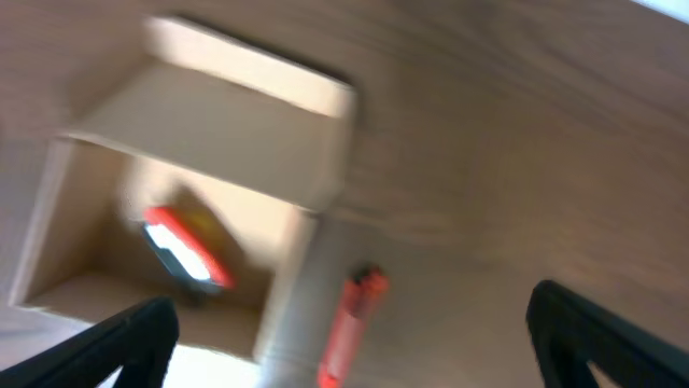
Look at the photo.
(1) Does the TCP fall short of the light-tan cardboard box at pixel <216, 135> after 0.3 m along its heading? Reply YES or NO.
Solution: NO
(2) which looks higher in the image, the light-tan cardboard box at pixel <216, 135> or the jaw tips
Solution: In the image, the light-tan cardboard box at pixel <216, 135> appears higher than the jaw tips.
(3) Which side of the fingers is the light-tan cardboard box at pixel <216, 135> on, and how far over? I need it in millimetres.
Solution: About 112 mm to the left, I think.
